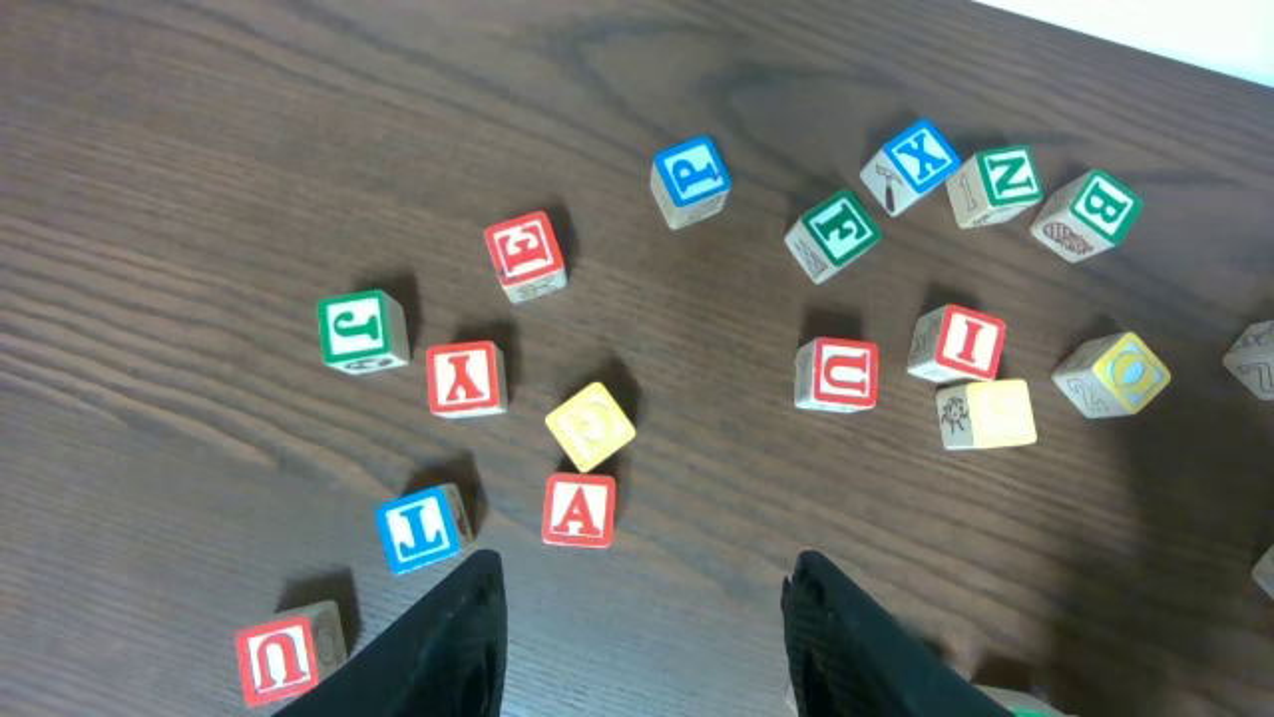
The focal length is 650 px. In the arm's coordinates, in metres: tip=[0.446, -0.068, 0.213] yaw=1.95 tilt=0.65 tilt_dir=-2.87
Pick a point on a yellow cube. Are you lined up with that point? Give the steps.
Yellow cube: pixel (590, 427)
Going straight down, the gripper lands at: (603, 517)
Error right in the picture ~ -0.006 m
Error up in the picture ~ 0.039 m
Picture right, in the arm's axes = (cos(yaw), sin(yaw)) = (cos(1.95), sin(1.95)) = (-0.370, 0.929)
Picture up, in the arm's axes = (-sin(yaw), cos(yaw)) = (-0.929, -0.370)
Move = error right * picture right + error up * picture up = -0.006 * (-0.370, 0.929) + 0.039 * (-0.929, -0.370) = (-0.034, -0.020) m
Target = tip + move = (0.446, -0.068) + (-0.034, -0.020) = (0.412, -0.088) m
Distance to move = sqrt((-0.034)**2 + (-0.020)**2) = 0.039 m
Lined up (within 0.02 m)? 0.039 >= 0.02, so no
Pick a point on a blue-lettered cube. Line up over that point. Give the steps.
Blue-lettered cube: pixel (912, 162)
Going straight down, the gripper lands at: (603, 517)
Error right in the picture ~ 0.147 m
Error up in the picture ~ 0.169 m
Picture right, in the arm's axes = (cos(yaw), sin(yaw)) = (cos(1.95), sin(1.95)) = (-0.370, 0.929)
Picture up, in the arm's axes = (-sin(yaw), cos(yaw)) = (-0.929, -0.370)
Move = error right * picture right + error up * picture up = 0.147 * (-0.370, 0.929) + 0.169 * (-0.929, -0.370) = (-0.211, 0.074) m
Target = tip + move = (0.446, -0.068) + (-0.211, 0.074) = (0.235, 0.006) m
Distance to move = sqrt((-0.211)**2 + 0.074**2) = 0.224 m
Lined up already (within 0.02 m)? 0.224 >= 0.02, so no
